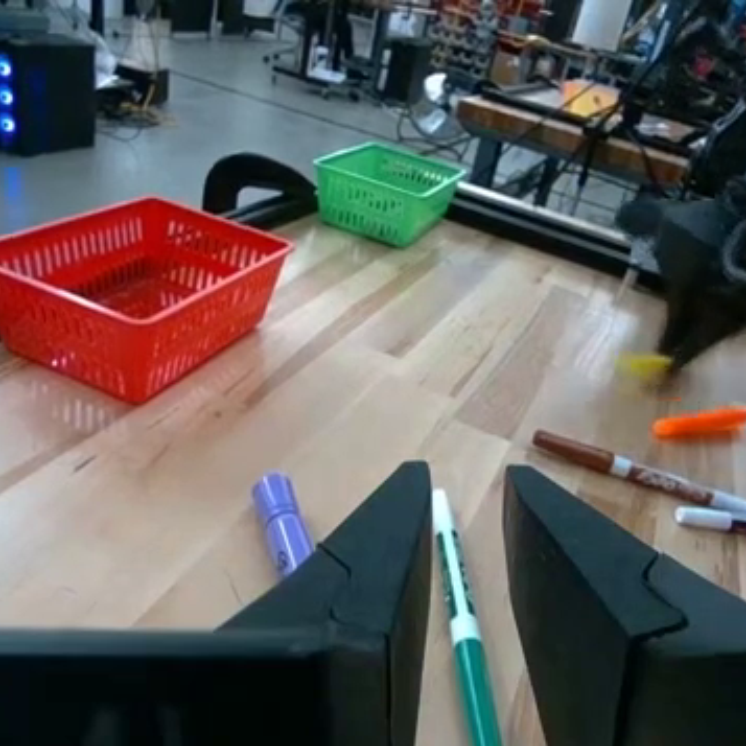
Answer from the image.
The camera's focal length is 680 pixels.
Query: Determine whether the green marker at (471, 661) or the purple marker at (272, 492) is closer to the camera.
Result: The green marker, I think.
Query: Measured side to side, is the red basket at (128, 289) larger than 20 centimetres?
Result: no
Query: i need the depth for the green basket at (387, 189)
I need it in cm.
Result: Somewhere near 62.6 centimetres.
